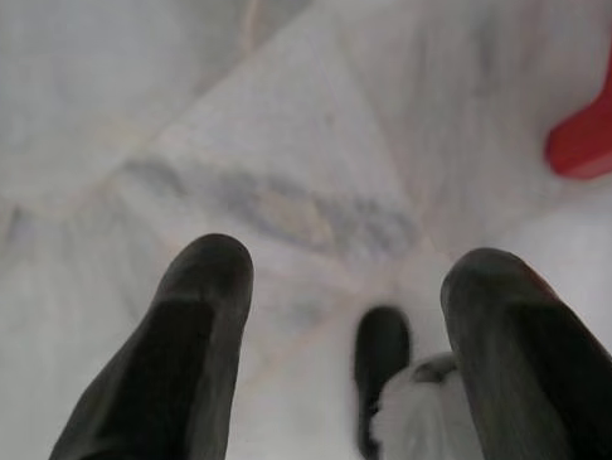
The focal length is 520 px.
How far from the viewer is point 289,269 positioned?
0.643 meters

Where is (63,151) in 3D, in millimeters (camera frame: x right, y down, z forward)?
(-310, -99, 659)

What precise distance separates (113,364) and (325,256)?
0.579 metres

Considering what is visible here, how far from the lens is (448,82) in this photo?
65.4 cm

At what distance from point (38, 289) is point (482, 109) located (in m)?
0.612

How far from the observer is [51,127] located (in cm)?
66.1

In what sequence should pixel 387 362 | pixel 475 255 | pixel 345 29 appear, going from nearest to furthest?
pixel 475 255, pixel 387 362, pixel 345 29

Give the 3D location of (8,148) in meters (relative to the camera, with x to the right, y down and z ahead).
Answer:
(-0.382, -0.105, 0.661)

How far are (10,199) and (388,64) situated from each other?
0.514m

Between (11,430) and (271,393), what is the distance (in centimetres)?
33.5

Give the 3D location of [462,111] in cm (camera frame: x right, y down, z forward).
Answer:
(20.1, -15.0, 65.0)

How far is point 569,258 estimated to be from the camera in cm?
63.4

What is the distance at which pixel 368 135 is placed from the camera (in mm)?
651

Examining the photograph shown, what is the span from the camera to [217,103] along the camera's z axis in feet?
2.160

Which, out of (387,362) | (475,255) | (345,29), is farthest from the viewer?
(345,29)

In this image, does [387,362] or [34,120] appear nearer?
[387,362]

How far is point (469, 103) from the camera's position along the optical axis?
2.136ft

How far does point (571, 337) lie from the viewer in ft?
0.222

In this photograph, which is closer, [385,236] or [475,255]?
[475,255]

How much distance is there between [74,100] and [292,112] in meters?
0.281

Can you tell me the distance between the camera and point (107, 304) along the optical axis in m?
0.646

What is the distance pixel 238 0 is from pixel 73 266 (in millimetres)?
401

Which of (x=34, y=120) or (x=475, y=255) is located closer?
(x=475, y=255)
